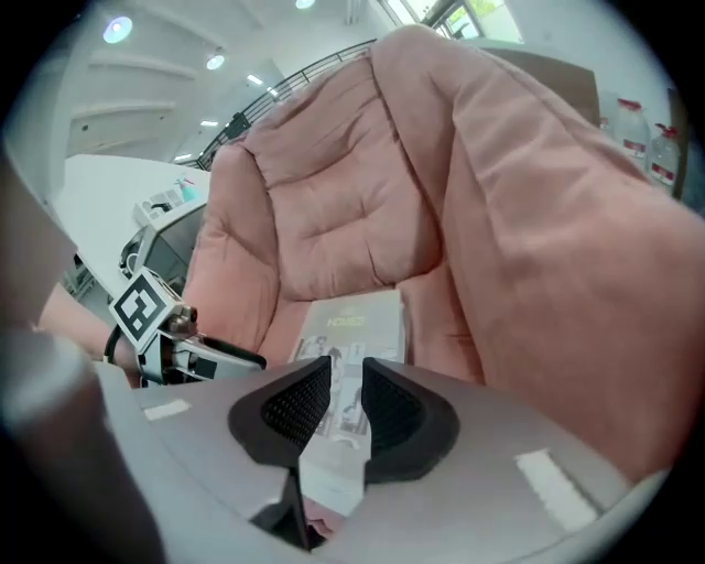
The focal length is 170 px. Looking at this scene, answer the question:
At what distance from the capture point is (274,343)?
29.1 cm

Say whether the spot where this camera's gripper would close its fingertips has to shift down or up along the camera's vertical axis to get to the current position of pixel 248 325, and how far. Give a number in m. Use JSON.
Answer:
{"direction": "down", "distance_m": 0.044}

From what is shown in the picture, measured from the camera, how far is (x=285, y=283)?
371 mm

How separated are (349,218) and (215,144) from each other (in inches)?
295.47

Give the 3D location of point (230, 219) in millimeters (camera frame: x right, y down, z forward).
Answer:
(-280, -132, 335)

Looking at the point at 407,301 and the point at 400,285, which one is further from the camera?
the point at 400,285

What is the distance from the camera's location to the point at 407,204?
0.820ft

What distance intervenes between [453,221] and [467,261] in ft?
0.173

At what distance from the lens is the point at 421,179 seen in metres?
0.231

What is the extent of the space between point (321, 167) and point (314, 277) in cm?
24.8

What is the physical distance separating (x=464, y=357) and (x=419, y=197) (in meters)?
0.231

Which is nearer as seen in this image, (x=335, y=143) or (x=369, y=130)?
(x=369, y=130)

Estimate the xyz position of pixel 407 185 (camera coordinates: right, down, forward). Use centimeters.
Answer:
(9.6, -14.9, 24.8)

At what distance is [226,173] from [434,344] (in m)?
0.571

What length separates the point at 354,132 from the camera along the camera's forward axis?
0.274 metres

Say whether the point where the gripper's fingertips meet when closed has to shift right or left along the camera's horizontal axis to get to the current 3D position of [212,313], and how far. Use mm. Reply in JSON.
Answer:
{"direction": "left", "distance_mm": 249}

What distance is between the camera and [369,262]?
30.5 cm

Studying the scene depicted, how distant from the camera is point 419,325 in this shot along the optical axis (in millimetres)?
201

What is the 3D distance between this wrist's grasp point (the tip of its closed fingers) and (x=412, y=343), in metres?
0.126

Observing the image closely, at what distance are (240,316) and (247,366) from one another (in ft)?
0.534

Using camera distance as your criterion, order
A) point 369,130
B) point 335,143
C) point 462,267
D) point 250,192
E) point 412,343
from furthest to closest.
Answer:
point 250,192 > point 335,143 > point 369,130 > point 412,343 > point 462,267

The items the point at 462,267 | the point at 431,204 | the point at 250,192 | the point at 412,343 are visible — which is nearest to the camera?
the point at 462,267

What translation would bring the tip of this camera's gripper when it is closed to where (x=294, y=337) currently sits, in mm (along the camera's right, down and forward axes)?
(-94, 62, 183)

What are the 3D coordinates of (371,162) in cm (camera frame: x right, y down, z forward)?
(4.2, -21.2, 27.5)

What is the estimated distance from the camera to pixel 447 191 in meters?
0.167

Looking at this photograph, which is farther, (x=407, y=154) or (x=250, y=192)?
(x=250, y=192)

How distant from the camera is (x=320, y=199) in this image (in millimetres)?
343
